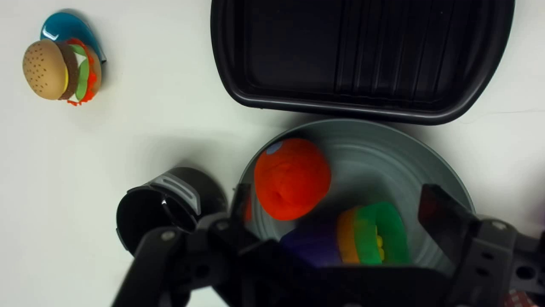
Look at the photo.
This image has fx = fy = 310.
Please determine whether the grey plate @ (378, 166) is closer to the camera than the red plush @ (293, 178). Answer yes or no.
No.
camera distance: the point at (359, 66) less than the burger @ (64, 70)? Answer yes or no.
Yes.
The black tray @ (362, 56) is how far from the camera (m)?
~0.301 m.
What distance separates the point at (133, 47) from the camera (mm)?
~388 mm.
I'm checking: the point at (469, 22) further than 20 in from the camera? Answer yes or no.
No.
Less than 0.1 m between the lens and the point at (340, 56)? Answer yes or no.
No.
